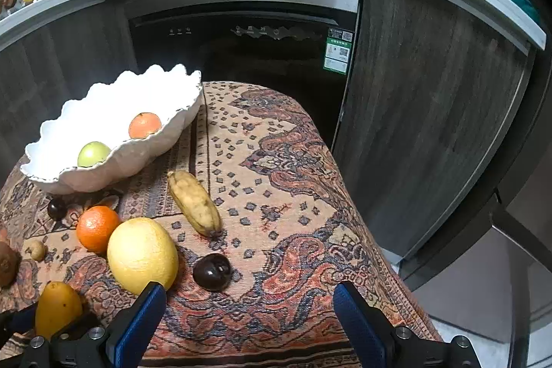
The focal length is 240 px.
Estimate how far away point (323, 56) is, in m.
0.34
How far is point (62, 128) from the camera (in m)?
0.29
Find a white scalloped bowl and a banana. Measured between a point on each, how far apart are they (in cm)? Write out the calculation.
White scalloped bowl: pixel (102, 117), depth ≈ 33.4 cm
Banana: pixel (193, 200), depth ≈ 20.1 cm
Gap in the image plane ≈ 26.9 cm
Depth gap = 33.4 - 20.1 = 13.3 cm
Distance = √(gap in the image plane² + depth gap²) = √(26.9² + 13.3²) = 30.0 cm
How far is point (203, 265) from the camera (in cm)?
16.8
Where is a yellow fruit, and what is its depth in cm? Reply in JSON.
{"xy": [142, 254], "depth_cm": 14.7}
